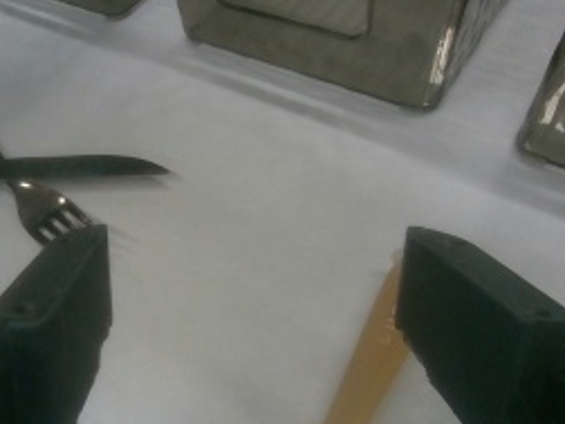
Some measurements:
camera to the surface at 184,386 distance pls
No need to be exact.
17 cm.
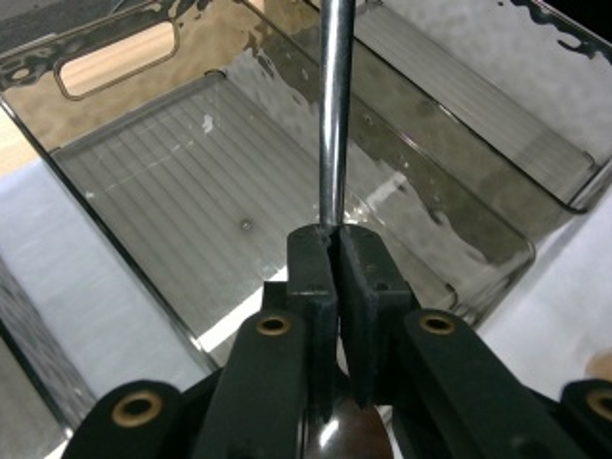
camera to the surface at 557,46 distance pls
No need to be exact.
32 cm.
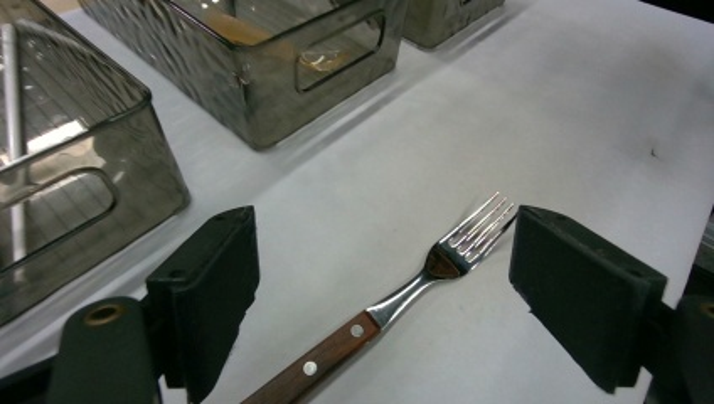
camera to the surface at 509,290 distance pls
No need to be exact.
20 cm.
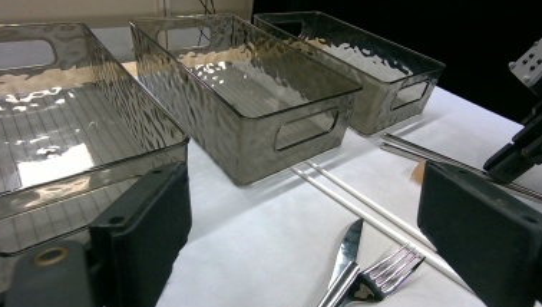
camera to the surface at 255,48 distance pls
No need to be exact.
45 cm.
